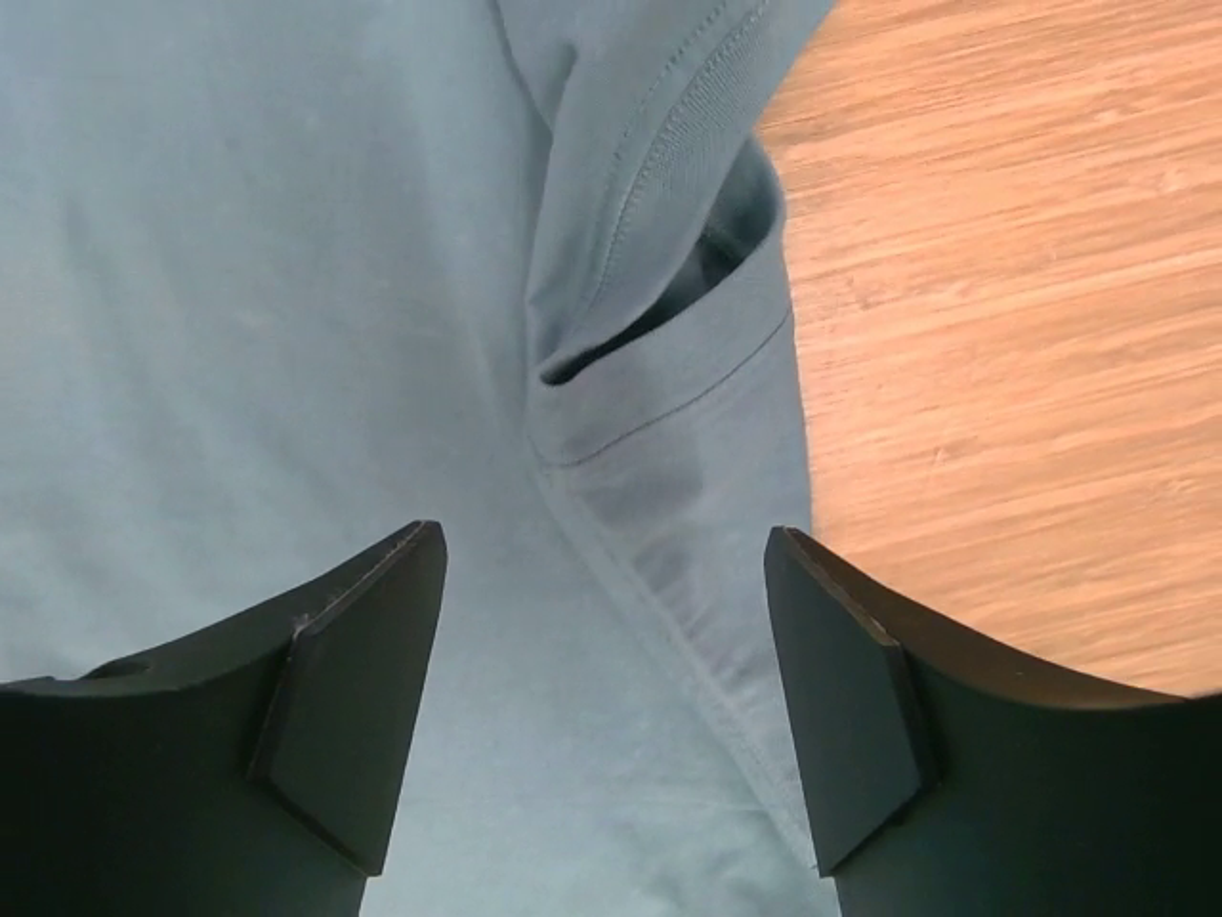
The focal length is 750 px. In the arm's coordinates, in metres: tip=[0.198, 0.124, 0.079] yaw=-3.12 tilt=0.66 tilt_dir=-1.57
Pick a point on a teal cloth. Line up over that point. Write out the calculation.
Teal cloth: at (358, 268)
Where the gripper would land: (601, 473)
Offset right in the picture ≈ -0.066 m
Offset up in the picture ≈ 0.055 m
Picture right, in the arm's axes = (cos(yaw), sin(yaw)) = (cos(-3.12), sin(-3.12)) = (-1.000, -0.022)
Picture up, in the arm's axes = (-sin(yaw), cos(yaw)) = (0.022, -1.000)
Move = offset right × picture right + offset up × picture up = -0.066 × (-1.000, -0.022) + 0.055 × (0.022, -1.000) = (0.067, -0.054) m
New position = tip + move = (0.198, 0.124) + (0.067, -0.054) = (0.265, 0.070) m
Length of the move = √(0.067² + (-0.054)²) = 0.086 m
Lined up to begin with (within 0.02 m)? 0.086 ≥ 0.02, so no
